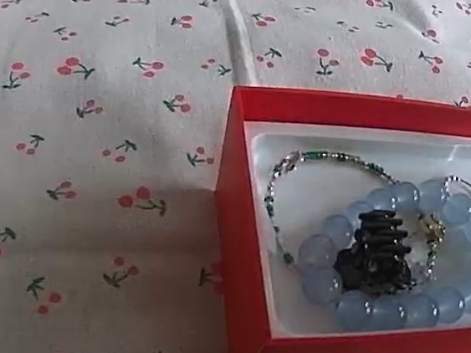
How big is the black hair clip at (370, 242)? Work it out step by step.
Actual size ~ 2.5 cm
Endpoints: (368, 211), (374, 296)
Apparent size = sqrt((374 - 368)**2 + (296 - 211)**2) = 85 px
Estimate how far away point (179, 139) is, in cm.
21.6
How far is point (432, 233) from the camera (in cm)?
16.5
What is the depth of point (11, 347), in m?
0.158
